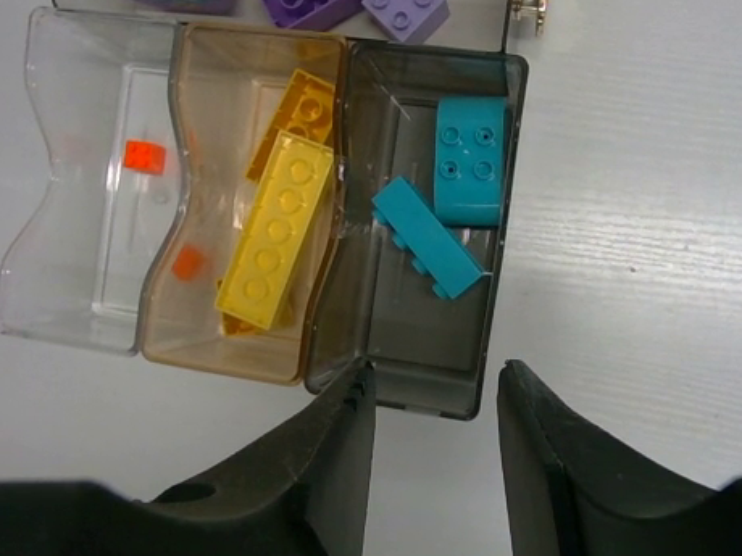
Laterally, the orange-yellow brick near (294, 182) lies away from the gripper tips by 0.07 m to the left.
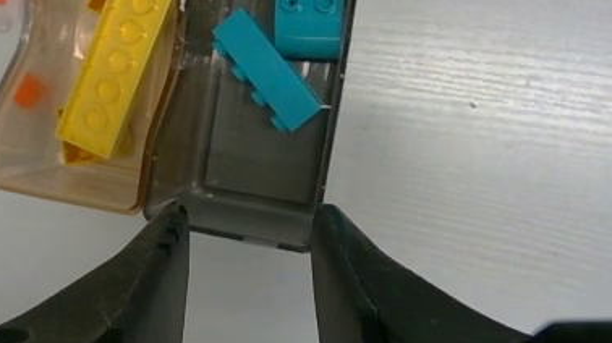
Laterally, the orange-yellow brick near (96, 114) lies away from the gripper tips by 0.08 m to the left.
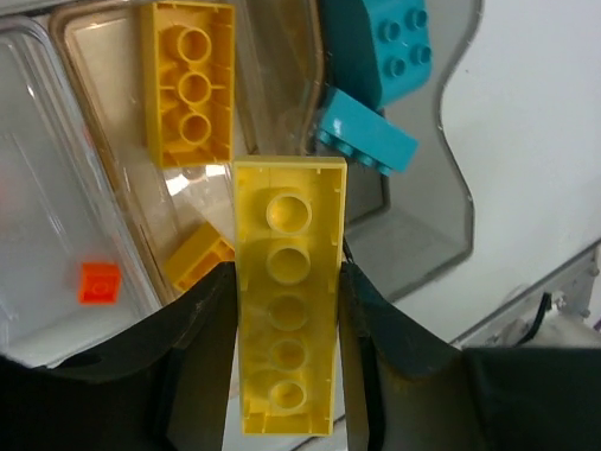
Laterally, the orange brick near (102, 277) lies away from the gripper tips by 0.08 m to the left.
